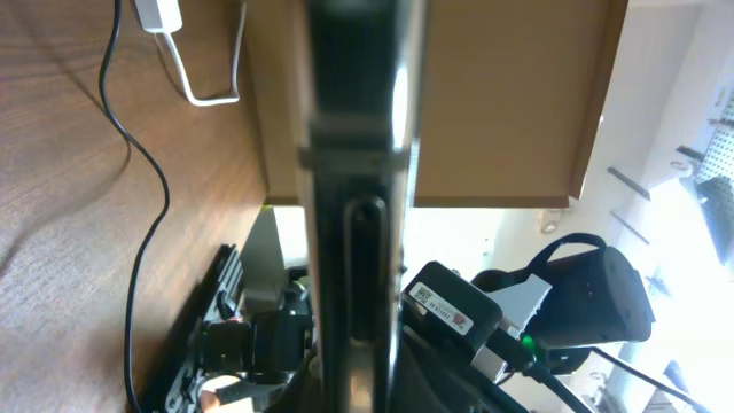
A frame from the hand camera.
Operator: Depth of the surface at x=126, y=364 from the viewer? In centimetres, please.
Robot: about 36.8cm
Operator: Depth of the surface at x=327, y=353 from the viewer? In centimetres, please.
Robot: about 6.0cm
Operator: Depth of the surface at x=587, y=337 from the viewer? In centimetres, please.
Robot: about 22.1cm
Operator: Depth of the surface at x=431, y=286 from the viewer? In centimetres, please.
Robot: about 17.4cm
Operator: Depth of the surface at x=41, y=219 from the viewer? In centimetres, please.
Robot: about 28.1cm
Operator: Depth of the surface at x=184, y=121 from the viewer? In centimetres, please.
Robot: about 51.0cm
